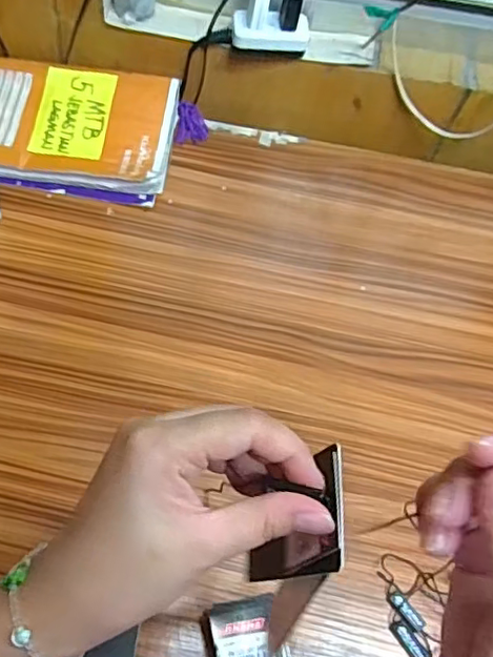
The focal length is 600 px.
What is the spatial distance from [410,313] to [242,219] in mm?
178

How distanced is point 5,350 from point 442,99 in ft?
1.58

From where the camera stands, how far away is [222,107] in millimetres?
649

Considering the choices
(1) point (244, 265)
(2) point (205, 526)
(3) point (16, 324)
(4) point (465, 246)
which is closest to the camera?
(2) point (205, 526)

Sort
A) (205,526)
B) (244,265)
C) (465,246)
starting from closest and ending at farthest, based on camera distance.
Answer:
1. (205,526)
2. (244,265)
3. (465,246)

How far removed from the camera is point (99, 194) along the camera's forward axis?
0.57 metres

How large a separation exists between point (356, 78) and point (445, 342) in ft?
0.90

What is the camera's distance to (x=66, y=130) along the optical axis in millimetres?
593

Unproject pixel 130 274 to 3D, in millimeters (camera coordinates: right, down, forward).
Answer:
(-108, -48, 539)

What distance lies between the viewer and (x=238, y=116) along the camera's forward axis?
0.66 meters

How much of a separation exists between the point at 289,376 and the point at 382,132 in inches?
12.27

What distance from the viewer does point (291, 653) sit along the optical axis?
397 millimetres

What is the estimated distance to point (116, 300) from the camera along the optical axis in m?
0.52

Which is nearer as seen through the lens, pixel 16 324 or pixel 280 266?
pixel 16 324

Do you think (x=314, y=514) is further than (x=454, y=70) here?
No

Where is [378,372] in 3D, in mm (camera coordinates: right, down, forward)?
(107, 39, 522)

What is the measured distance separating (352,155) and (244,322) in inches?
9.36

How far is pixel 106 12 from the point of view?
586 mm

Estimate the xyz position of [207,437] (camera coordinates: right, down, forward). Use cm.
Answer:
(-1.5, 4.1, 21.7)

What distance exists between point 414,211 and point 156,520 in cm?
49.8

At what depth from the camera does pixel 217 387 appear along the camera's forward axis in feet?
1.60

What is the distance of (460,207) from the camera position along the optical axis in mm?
638

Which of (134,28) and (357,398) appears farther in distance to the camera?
(134,28)
